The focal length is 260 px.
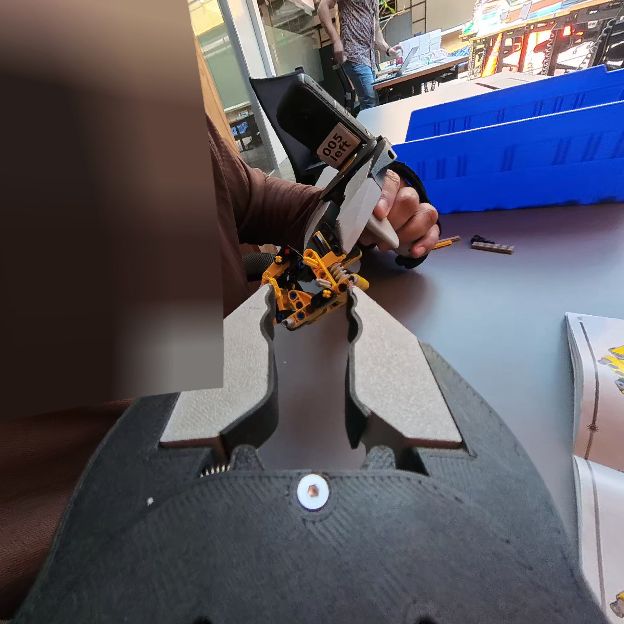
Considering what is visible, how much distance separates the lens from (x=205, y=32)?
3599 millimetres

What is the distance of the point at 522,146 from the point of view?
0.931 feet

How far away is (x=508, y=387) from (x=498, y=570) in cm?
17.7

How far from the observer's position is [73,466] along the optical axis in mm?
201

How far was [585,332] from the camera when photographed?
182mm

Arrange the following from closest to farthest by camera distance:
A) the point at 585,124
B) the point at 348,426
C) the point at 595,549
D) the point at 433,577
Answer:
the point at 433,577, the point at 348,426, the point at 595,549, the point at 585,124

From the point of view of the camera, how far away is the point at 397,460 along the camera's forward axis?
0.214 ft

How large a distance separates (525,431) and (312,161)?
1.330 metres

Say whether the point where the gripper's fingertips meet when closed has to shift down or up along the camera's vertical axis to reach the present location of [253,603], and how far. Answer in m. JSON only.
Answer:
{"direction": "down", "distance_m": 0.056}

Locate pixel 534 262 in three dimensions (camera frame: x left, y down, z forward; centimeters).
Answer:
(-22.3, -4.9, 26.2)

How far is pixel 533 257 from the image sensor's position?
10.51 inches

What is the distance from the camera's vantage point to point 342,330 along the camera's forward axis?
0.262m

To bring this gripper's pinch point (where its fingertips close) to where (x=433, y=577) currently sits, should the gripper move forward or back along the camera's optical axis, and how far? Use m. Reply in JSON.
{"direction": "back", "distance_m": 0.113}

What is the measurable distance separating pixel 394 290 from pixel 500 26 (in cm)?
590.8

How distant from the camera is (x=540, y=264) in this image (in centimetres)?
25.9

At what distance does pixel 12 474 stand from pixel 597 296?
451 mm

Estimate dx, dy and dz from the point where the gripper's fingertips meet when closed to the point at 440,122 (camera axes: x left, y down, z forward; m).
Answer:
(-0.225, -0.317, 0.304)

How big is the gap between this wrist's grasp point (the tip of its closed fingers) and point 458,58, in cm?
307.7

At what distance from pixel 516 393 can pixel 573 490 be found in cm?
5.6

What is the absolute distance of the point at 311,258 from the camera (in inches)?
6.18

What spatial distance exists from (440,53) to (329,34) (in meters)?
1.164

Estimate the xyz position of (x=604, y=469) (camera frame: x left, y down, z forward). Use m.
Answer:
(-0.153, 0.082, 0.137)

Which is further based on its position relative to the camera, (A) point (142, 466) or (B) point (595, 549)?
(B) point (595, 549)

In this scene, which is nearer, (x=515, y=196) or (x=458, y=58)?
(x=515, y=196)

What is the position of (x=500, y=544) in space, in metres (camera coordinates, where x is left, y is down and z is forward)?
(-0.031, 0.039, 0.043)

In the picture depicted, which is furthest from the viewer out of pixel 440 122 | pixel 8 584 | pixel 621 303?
pixel 440 122

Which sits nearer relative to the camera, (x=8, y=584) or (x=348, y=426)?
(x=348, y=426)
